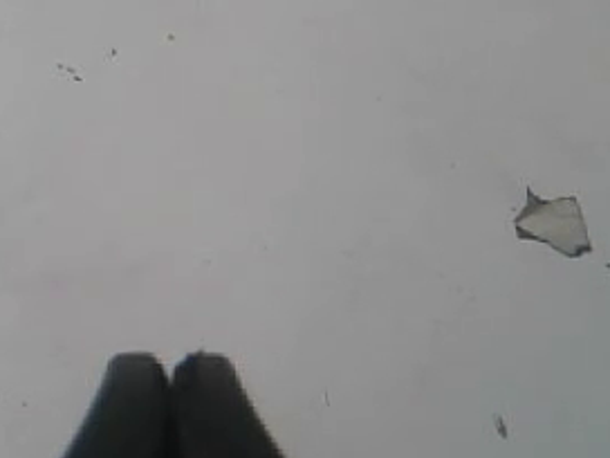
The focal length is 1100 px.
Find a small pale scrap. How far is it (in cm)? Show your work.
Location: (552, 223)
Edge pixels: (524, 208), (586, 233)
Span in the image = √((586 − 524)² + (233 − 208)²) = 67 px
Physical span ≈ 1.7 cm
Distance from the camera = focal length × physical span ÷ span in the image = 1100 × 1.7 ÷ 67 = 27.9 cm
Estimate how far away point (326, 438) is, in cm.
24.4
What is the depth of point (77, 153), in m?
0.289
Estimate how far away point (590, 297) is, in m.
0.283
